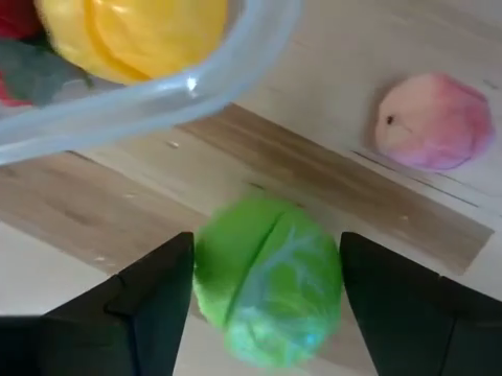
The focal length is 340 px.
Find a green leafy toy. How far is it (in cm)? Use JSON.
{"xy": [266, 282], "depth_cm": 8.6}
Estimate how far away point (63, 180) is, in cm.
13.9
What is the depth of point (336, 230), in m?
0.131
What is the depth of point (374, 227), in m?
0.129
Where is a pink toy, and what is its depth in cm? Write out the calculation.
Position in the image: (433, 119)
Endpoints: (383, 99), (484, 149)
Apparent size = sqrt((484 - 383)^2 + (149 - 99)^2) = 113 px
True size: about 3.2 cm
Depth = focal length * true size / apparent size = 340 * 3.2 / 113 = 9.6 cm
